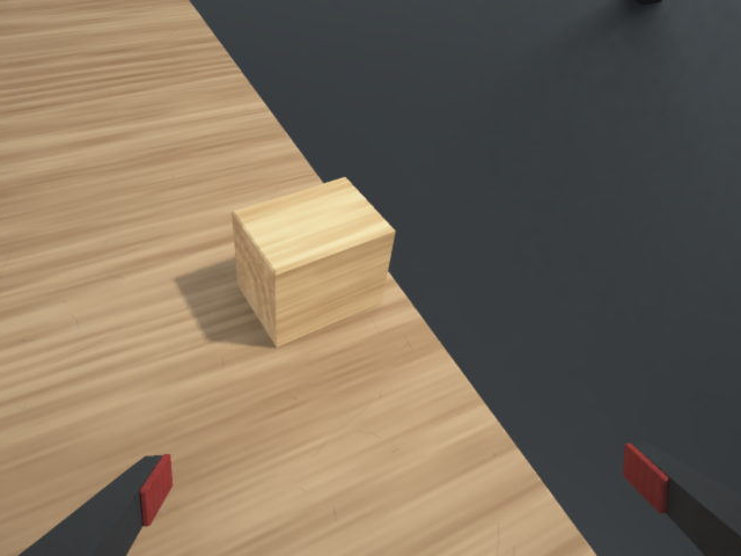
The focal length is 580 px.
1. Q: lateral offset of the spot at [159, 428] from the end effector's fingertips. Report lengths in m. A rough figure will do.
left: 0.08 m
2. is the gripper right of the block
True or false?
true
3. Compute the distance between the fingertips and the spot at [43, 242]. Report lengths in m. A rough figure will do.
0.24 m
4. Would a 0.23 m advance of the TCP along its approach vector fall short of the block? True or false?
false
